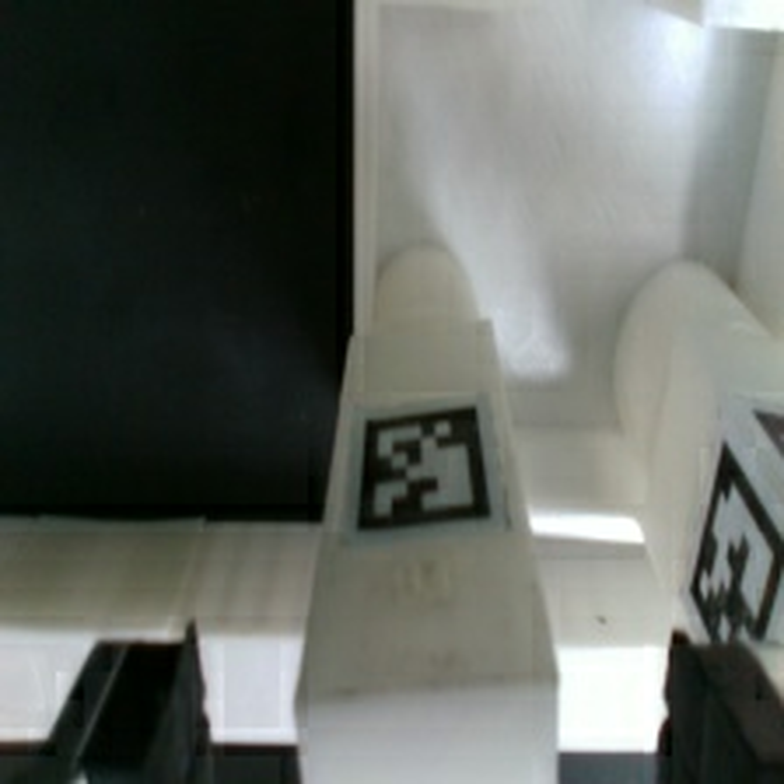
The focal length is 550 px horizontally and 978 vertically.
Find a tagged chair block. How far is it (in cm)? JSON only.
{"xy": [428, 491], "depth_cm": 8.7}
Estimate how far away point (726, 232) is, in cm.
14.4
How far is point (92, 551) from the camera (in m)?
0.16
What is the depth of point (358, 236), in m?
0.12
